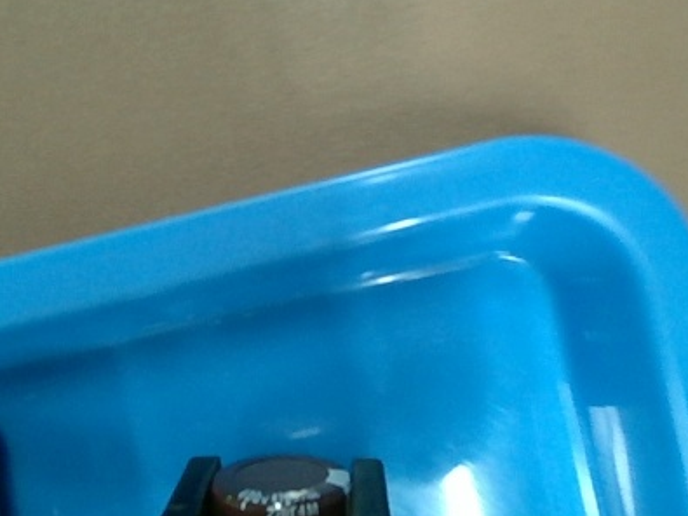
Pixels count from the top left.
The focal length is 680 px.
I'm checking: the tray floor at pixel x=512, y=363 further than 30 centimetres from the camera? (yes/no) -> no
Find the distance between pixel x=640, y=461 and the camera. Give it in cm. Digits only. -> 15
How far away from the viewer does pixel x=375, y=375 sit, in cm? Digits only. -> 16
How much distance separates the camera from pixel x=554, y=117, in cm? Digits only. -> 17
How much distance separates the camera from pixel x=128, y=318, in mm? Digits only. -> 149
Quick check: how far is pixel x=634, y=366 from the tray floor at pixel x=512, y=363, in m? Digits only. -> 0.03
